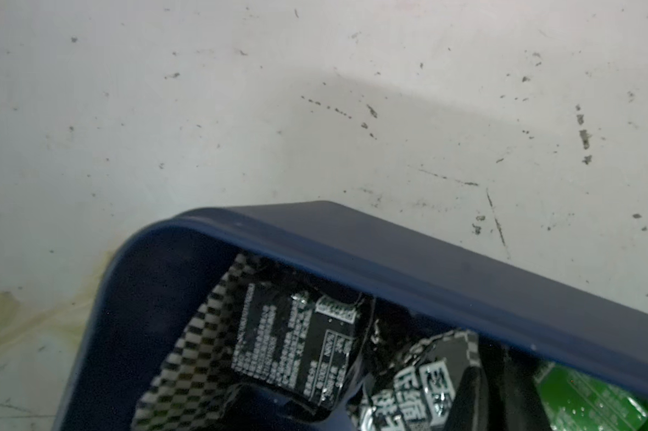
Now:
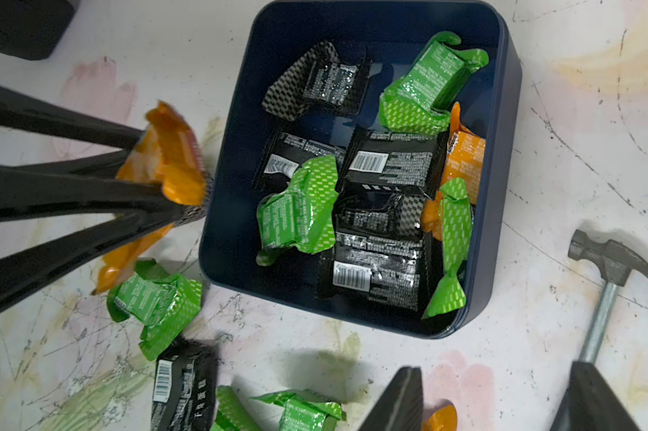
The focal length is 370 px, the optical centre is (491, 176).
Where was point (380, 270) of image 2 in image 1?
out of view
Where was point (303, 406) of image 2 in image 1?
out of view
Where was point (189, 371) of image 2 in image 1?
out of view
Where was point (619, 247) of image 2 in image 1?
out of view
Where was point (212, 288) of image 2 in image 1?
out of view
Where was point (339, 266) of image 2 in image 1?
out of view
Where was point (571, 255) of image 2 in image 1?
out of view
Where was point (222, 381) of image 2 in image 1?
out of view
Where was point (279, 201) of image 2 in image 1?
out of view
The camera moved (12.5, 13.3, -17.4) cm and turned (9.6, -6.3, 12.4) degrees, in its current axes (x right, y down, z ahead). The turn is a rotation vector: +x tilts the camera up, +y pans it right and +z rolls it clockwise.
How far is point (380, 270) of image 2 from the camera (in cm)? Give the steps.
In image 1: out of view, so can't triangulate
Depth ≈ 23.5 cm
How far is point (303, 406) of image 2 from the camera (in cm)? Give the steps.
In image 1: out of view, so can't triangulate
Depth ≈ 24.8 cm
